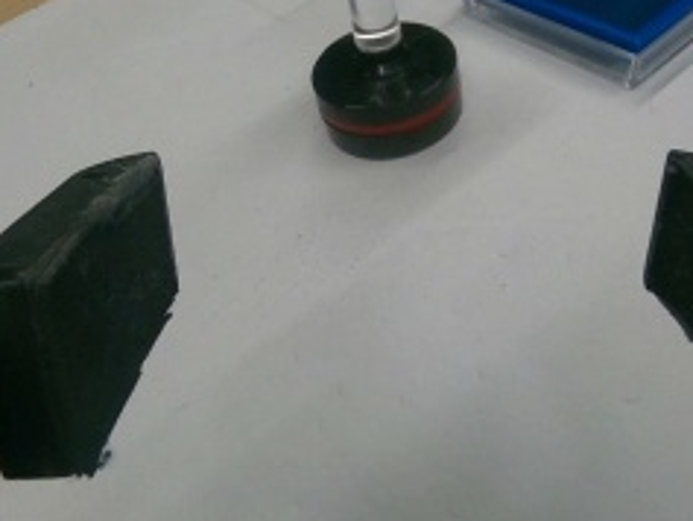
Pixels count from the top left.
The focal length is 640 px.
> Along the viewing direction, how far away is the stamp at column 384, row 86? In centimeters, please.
The stamp at column 384, row 86 sits about 21 cm away.
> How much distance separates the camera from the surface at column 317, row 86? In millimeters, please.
Approximately 223 mm.
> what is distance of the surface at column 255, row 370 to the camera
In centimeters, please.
Estimated at 19 cm.
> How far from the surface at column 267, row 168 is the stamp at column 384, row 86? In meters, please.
approx 0.05 m
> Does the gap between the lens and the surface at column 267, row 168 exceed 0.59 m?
No.
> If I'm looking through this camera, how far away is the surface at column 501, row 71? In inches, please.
9 in, roughly.
